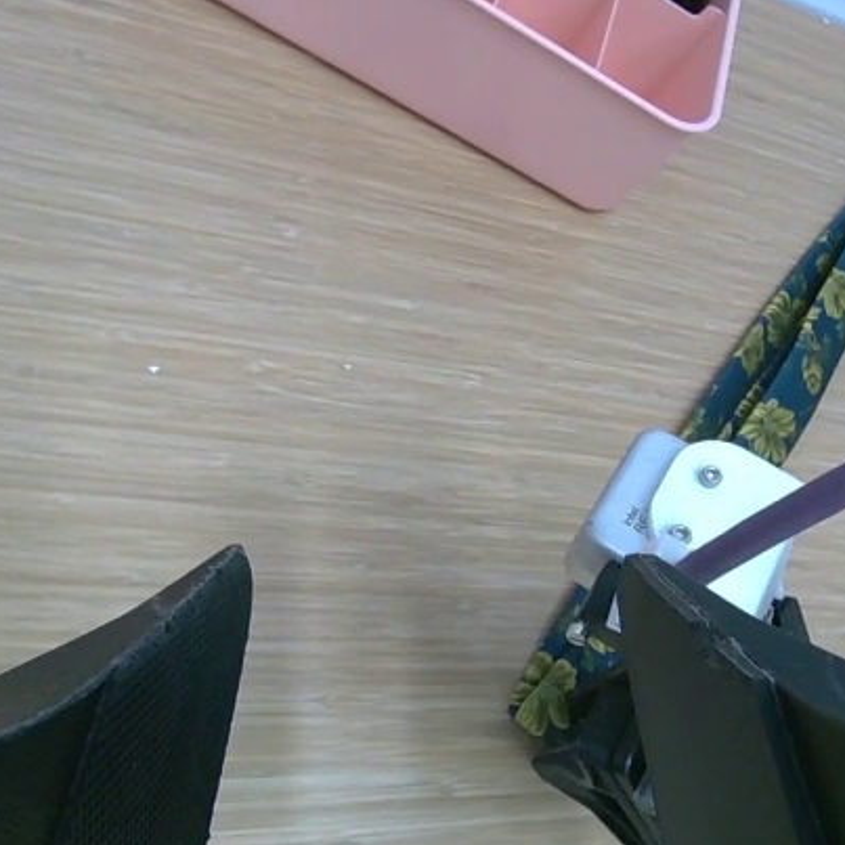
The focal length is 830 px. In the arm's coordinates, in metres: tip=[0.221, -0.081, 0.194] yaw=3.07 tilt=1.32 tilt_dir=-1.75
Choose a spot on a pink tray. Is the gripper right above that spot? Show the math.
Pink tray: at (567, 70)
Going straight down, the gripper lands at: (252, 707)
Gap right in the picture ≈ 0.102 m
Gap up in the picture ≈ 0.284 m
Picture right, in the arm's axes = (cos(yaw), sin(yaw)) = (cos(3.07), sin(3.07)) = (-0.997, 0.072)
Picture up, in the arm's axes = (-sin(yaw), cos(yaw)) = (-0.072, -0.997)
Move = gap right · picture right + gap up · picture up = 0.102 · (-0.997, 0.072) + 0.284 · (-0.072, -0.997) = (-0.122, -0.276) m
New position = tip + move = (0.221, -0.081) + (-0.122, -0.276) = (0.099, -0.357) m
Length of the move = √((-0.122)² + (-0.276)²) = 0.302 m
Lined up (within 0.02 m)? 0.302 ≥ 0.02, so no
